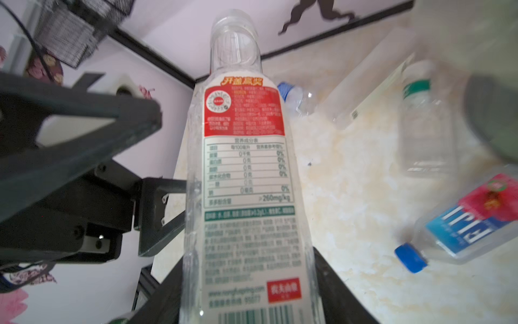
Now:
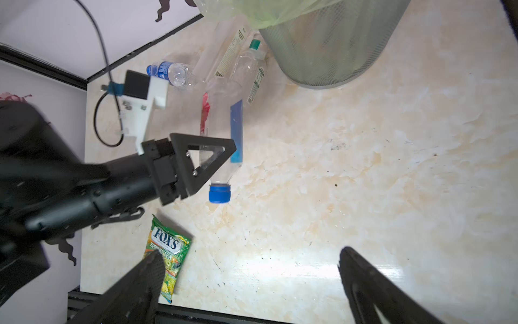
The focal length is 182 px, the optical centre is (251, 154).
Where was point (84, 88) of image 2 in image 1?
[192, 88]
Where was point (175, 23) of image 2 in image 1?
[298, 37]
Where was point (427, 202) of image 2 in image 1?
out of view
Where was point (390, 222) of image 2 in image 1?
out of view
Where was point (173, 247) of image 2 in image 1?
hidden
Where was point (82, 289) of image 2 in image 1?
[152, 272]
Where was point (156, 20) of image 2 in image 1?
[279, 33]
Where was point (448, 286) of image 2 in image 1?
out of view
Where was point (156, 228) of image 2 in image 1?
hidden
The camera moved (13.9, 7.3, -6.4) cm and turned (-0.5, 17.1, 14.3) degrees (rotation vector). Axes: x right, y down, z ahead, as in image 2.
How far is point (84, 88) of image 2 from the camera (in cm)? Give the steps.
Match in image 1: (192, 88)
Lens distortion: small
Corrected for the turn = (192, 88) rotated by (0.5, -17.1, -14.3) degrees = (105, 102)
Shift in x = 105 − 84 = 21 px
Pixels from centre = 105 − 251 = -146 px
Depth = (focal length × move right − pixels from centre × move ahead) / shift = (182 × 13.9 − (-146) × (-6.4)) / 21 = (2529.8 − 934.4) / 21 = 1595.4 / 21 = 76.0 cm
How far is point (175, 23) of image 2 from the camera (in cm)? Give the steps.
Match in image 1: (298, 37)
Lens distortion: small, but non-square pixels can throw off triangulation
Estimated depth ≈ 57.0 cm
